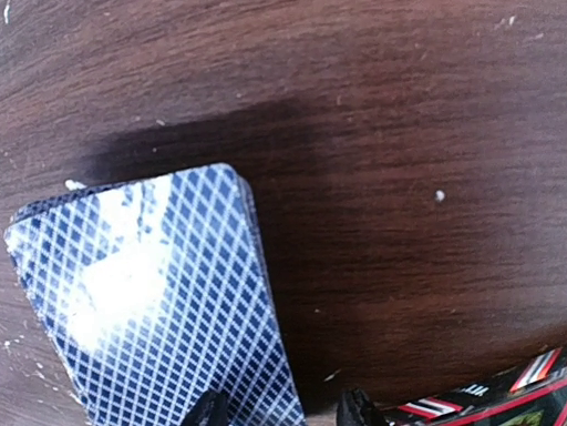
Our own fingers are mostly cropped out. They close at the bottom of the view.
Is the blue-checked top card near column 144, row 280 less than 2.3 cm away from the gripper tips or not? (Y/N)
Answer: N
